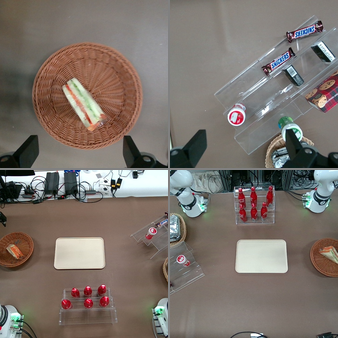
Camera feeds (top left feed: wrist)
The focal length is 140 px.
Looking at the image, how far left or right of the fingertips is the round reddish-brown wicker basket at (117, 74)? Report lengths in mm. 84 millimetres to the right to line up with the round reddish-brown wicker basket at (117, 74).
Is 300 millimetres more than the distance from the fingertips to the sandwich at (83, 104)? Yes.
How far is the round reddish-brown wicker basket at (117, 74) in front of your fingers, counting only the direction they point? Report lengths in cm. Roughly 26.1 centimetres.
